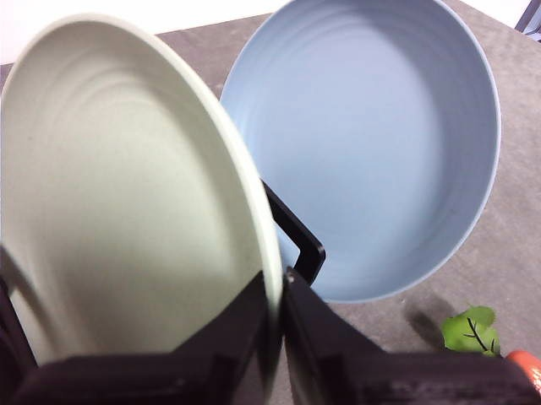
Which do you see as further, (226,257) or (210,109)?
(226,257)

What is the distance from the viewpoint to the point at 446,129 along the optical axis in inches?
8.53

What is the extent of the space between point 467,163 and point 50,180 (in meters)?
0.216

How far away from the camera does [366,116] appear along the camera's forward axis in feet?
0.826

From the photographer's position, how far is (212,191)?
0.493 feet

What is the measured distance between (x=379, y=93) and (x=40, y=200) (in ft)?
0.674

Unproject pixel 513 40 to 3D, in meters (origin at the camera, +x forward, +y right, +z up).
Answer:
(0.675, 0.416, 0.286)

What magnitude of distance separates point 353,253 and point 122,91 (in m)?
0.166

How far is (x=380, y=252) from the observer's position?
23.9cm

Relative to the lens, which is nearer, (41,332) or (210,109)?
(210,109)

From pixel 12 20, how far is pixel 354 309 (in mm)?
474

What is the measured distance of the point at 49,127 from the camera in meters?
0.186

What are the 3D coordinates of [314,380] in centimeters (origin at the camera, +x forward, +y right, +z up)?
(7.8, 0.8, -3.6)

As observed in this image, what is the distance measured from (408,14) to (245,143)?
0.141 m

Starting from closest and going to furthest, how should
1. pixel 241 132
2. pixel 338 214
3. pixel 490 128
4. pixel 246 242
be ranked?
pixel 246 242 → pixel 490 128 → pixel 338 214 → pixel 241 132

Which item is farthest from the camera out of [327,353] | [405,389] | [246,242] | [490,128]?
[490,128]

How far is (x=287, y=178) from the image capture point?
0.282 meters

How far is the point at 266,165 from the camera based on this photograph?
11.46 inches

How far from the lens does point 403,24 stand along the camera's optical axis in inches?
8.94

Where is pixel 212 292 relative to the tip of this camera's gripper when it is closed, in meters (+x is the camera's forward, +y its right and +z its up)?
(0.021, -0.026, -0.009)

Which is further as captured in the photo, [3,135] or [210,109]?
[3,135]

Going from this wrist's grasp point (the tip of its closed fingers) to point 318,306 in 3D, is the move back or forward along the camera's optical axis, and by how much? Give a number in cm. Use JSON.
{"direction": "back", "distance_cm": 3.2}

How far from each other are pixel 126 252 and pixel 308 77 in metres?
0.175

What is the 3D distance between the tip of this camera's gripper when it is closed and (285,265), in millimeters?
133

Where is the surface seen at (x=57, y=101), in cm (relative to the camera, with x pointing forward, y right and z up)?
(17.9, -10.2, 4.7)

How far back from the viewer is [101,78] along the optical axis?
6.45 inches

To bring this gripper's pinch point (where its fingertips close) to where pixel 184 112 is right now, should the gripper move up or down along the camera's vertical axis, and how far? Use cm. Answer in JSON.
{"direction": "up", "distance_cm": 6.1}
